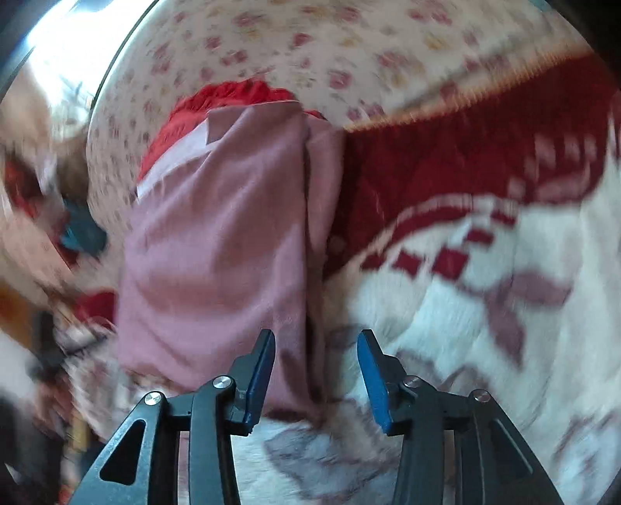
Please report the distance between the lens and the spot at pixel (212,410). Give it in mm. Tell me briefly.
Estimated at 61 mm.
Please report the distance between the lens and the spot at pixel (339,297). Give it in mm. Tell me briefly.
Estimated at 170 mm.
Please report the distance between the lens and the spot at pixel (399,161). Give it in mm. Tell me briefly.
Estimated at 175 mm.
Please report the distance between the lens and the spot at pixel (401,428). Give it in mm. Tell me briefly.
Estimated at 62 mm.
